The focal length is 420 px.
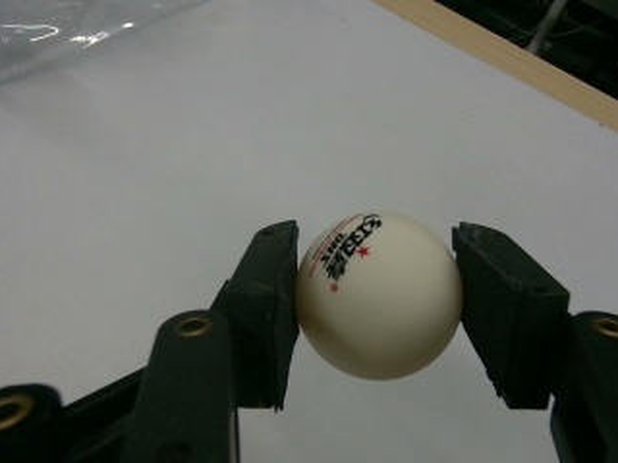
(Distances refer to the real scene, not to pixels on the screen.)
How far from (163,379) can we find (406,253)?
2.03 inches

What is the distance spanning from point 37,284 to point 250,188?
0.120 meters

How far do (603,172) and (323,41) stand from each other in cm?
24.6

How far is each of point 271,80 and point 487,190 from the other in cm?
17.8

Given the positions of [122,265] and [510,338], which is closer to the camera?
[510,338]

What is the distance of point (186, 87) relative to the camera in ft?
1.007

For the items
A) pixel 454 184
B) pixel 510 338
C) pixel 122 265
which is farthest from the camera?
pixel 454 184

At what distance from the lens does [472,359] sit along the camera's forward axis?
0.213 metres

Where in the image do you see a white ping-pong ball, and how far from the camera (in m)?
(379,294), 0.083 m

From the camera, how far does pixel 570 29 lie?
4.732ft

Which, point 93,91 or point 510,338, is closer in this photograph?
point 510,338

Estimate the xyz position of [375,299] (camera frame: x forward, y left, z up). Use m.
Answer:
(0.083, -0.013, -0.014)

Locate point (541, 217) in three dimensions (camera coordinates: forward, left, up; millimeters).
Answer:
(270, -157, 10)

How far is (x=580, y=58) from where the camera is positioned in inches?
58.01

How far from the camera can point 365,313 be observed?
8.3 cm

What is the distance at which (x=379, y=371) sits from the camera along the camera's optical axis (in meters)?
0.087

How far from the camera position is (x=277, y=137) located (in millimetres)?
288

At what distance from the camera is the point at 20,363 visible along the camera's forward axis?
0.647 feet
